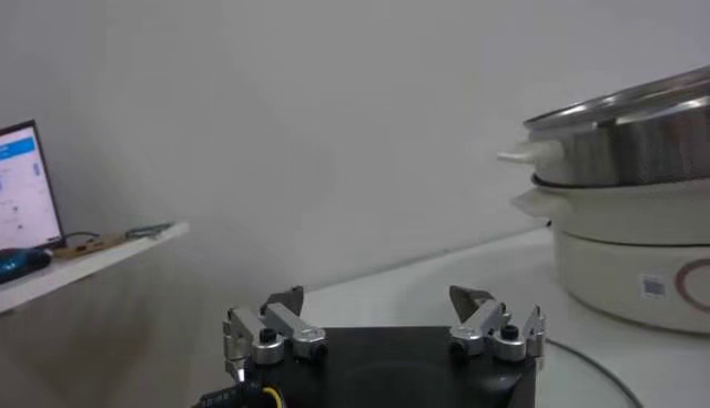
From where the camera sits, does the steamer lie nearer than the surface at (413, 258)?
yep

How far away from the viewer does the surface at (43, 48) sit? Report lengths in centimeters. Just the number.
73.2

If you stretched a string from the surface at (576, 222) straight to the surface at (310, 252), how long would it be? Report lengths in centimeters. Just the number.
50.6

